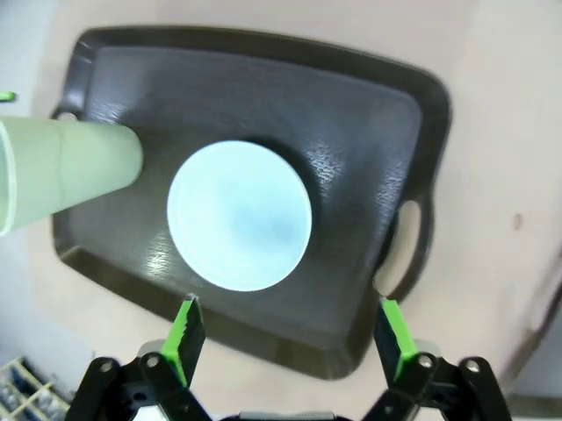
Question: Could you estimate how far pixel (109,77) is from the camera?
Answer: 31.4 centimetres

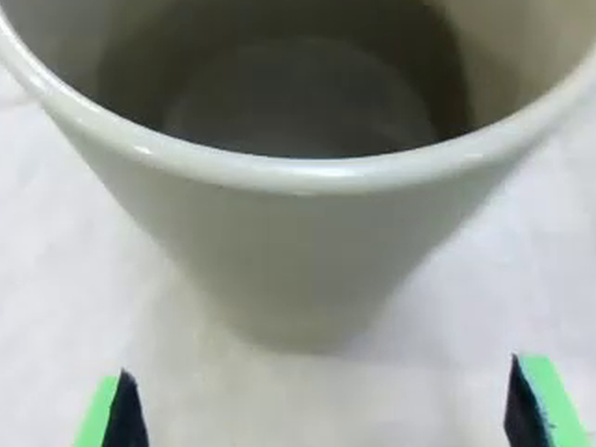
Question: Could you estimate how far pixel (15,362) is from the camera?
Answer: 21.8 centimetres

